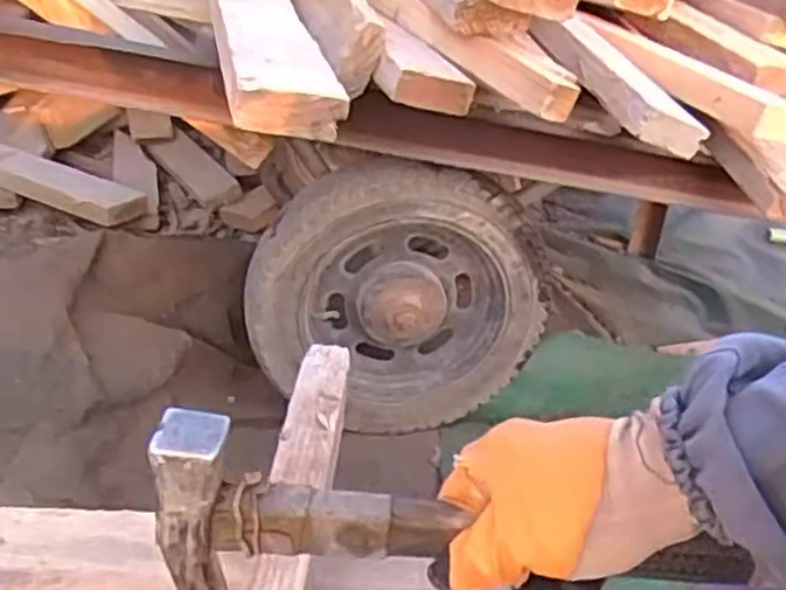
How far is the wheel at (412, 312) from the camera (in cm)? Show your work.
Opposite edges: (242, 297), (547, 297)
True size ≈ 39.7 cm
Size in pixels = 547 − 242 = 305 px
Focal length ≈ 820 px
Depth = focal length × true size ÷ size in pixels = 820 × 39.7 ÷ 305 = 106.7 cm
